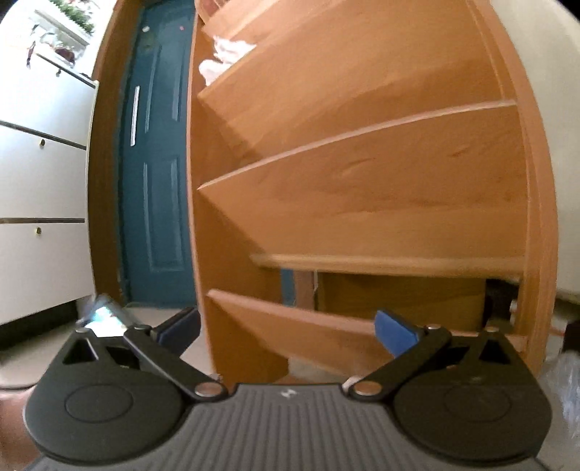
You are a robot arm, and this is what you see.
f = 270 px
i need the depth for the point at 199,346 762 mm.
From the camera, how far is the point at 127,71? 1119 mm.
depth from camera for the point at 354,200 249 mm.
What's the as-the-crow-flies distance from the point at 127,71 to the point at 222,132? 1368 mm.
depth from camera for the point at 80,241 892 mm.
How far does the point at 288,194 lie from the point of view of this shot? 295 mm.
